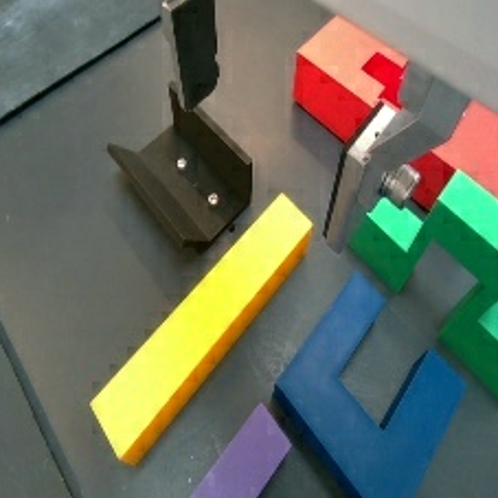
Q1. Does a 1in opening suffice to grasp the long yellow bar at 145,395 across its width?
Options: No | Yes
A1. No

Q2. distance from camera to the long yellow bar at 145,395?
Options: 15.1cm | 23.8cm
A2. 23.8cm

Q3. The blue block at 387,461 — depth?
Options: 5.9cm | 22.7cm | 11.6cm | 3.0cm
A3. 22.7cm

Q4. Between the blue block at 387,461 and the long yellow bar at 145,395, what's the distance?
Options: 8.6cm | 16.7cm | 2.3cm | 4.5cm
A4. 16.7cm

